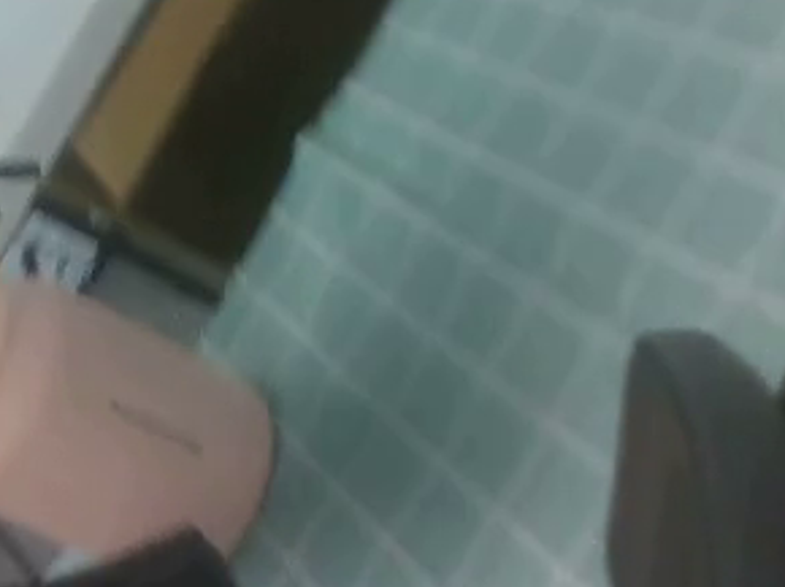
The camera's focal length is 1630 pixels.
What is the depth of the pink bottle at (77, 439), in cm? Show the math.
Physical size ~ 10.8 cm
Edge pixels: (38, 530), (130, 322)
Size in pixels = sqrt((130 - 38)**2 + (530 - 322)**2) = 227 px
Depth = focal length * physical size / size in pixels = 1630 * 10.8 / 227 = 77.6 cm
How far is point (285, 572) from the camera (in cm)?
75.9
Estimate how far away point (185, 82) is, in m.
2.009
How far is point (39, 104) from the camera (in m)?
1.262
